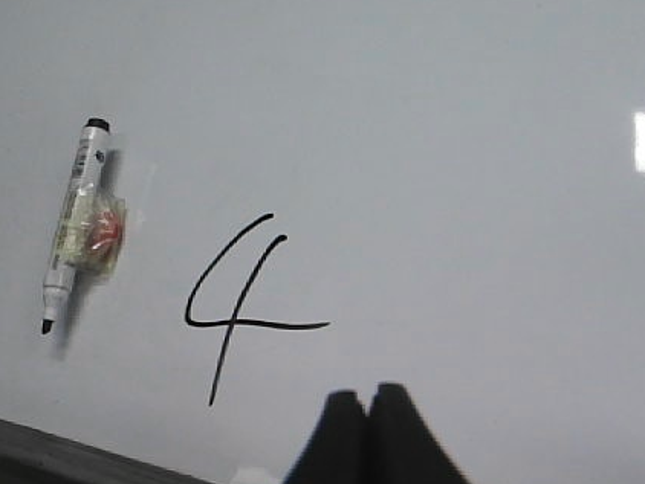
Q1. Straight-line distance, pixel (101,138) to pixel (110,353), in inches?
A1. 5.2

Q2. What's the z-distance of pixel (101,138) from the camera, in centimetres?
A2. 45.9

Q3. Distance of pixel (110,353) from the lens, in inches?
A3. 16.4

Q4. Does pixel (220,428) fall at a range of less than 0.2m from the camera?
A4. No.

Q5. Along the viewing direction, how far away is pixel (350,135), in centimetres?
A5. 39.0

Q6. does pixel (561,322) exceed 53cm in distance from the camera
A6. No.

